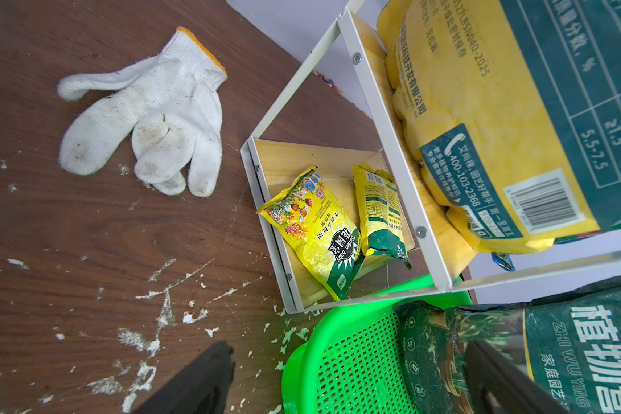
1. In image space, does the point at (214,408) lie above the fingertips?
No.
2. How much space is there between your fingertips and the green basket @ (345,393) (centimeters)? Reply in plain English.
Measured from the fingertips, the green basket @ (345,393) is 26.0 cm away.
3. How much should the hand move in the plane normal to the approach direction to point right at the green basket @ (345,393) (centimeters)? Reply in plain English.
The alignment correction needed for the green basket @ (345,393) in the gripper's frame is 0.1 cm right and 23.4 cm down.
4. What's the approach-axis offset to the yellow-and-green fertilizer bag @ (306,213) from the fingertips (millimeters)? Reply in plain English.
The along-axis distance from the fingertips to the yellow-and-green fertilizer bag @ (306,213) works out to 190 mm.
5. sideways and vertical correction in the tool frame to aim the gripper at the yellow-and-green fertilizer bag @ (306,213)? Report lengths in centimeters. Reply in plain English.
The alignment correction needed for the yellow-and-green fertilizer bag @ (306,213) in the gripper's own frame is 4.4 cm left and 3.9 cm down.
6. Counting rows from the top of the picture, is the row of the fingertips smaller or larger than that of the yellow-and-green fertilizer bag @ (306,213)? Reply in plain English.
The row number is larger for the fingertips.
